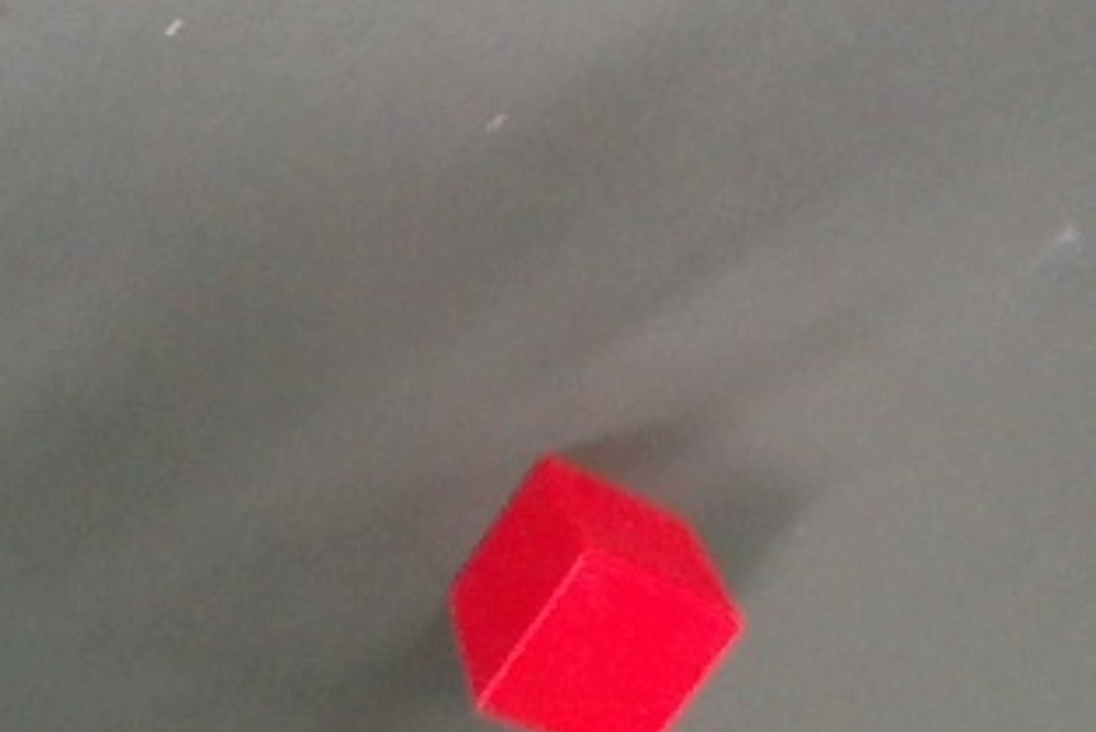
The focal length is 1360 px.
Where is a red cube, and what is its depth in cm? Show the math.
Pixel: (597, 614)
Edges: (482, 546), (693, 691)
Span in the image = √((693 − 482)² + (691 − 546)²) = 256 px
Physical span ≈ 4.4 cm
Distance from the camera = focal length × physical span / span in the image = 1360 × 4.4 / 256 = 23.4 cm
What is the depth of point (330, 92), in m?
0.21
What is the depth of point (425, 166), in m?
0.22
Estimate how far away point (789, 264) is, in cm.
24.1
